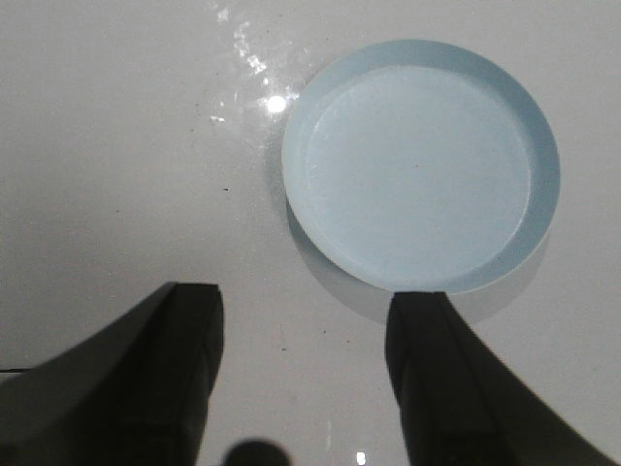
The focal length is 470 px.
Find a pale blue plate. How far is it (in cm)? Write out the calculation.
Position in the image: (421, 170)
Edges: (282, 163), (559, 168)
Span in the image = √((559 − 282)² + (168 − 163)²) = 277 px
Real span ≈ 18.9 cm
Depth = focal length × real span ÷ span in the image = 470 × 18.9 ÷ 277 = 32.1 cm
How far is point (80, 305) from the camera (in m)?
0.31
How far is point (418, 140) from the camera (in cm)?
34.2
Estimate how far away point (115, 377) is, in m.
0.08
